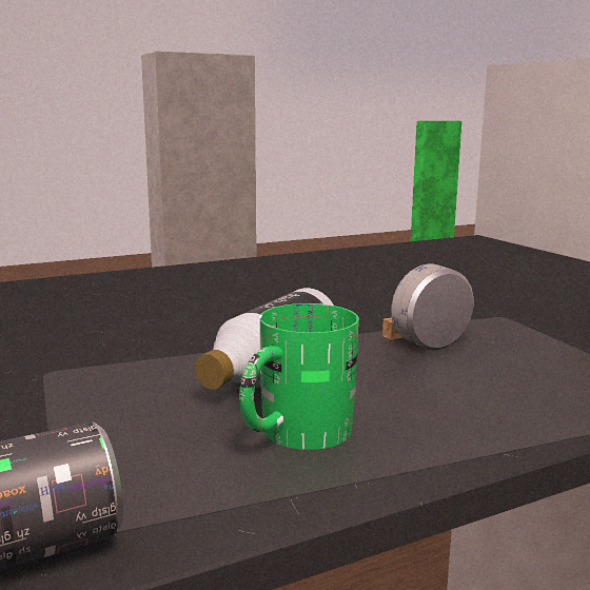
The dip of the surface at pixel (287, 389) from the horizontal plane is 89°.
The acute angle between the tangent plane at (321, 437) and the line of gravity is 4°.
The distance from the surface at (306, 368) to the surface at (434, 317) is 24.9 cm.
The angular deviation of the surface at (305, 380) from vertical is 1°.
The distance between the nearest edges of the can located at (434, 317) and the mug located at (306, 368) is 15.4 cm.
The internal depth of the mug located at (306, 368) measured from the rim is 8.6 cm.
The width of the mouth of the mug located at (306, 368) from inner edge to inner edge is 7.1 cm.
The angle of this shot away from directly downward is 75°.
